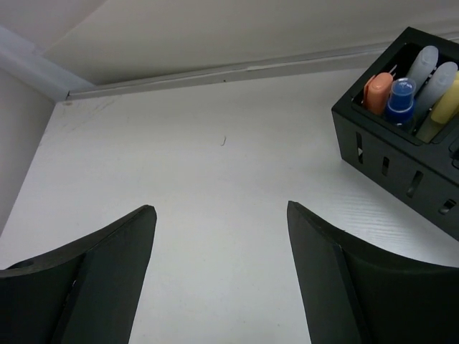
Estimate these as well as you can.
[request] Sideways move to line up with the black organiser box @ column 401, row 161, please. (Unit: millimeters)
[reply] 153 millimeters to the right
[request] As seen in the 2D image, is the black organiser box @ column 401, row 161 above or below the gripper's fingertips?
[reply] above
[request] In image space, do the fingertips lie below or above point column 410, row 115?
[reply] below
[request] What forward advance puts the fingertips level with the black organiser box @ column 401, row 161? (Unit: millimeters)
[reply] 82 millimeters
